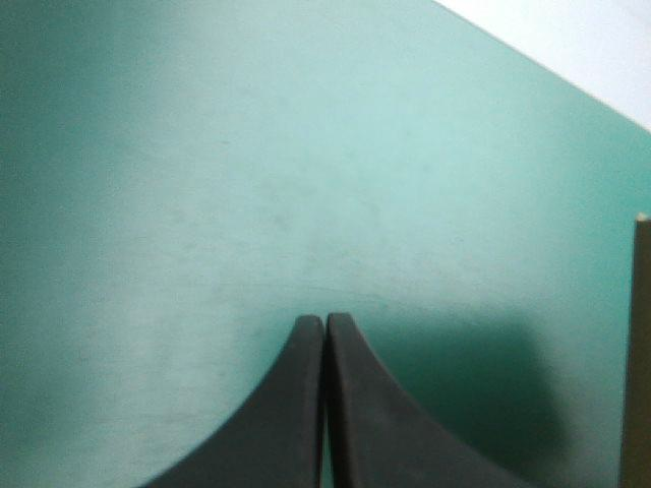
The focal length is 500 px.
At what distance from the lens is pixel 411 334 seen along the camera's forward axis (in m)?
0.382

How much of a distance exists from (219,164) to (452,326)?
0.223 metres

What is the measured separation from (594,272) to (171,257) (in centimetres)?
42.6

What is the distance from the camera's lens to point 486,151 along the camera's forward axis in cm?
48.5

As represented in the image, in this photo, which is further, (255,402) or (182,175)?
(182,175)

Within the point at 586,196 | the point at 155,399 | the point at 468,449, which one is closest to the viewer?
the point at 468,449

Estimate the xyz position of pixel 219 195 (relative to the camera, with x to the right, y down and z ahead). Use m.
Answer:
(-0.067, -0.015, 0.331)

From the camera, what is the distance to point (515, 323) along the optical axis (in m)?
0.441

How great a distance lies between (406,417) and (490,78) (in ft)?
1.650

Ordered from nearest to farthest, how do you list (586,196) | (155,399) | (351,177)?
(155,399), (351,177), (586,196)

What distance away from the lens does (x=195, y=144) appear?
332mm

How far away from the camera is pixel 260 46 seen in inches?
14.98

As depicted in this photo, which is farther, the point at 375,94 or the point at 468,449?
the point at 375,94

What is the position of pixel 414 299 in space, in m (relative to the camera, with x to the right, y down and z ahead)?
(0.073, 0.063, 0.393)

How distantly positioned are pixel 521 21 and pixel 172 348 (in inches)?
20.49

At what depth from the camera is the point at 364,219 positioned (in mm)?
390

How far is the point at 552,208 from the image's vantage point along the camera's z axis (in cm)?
51.2

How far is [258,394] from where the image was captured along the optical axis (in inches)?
3.23

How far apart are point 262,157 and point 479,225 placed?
0.213 metres

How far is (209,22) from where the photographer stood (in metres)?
0.362

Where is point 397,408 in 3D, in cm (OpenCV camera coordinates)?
(1.2, 2.9, 7.7)

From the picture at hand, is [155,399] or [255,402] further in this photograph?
[155,399]

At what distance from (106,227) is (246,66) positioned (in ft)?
0.512
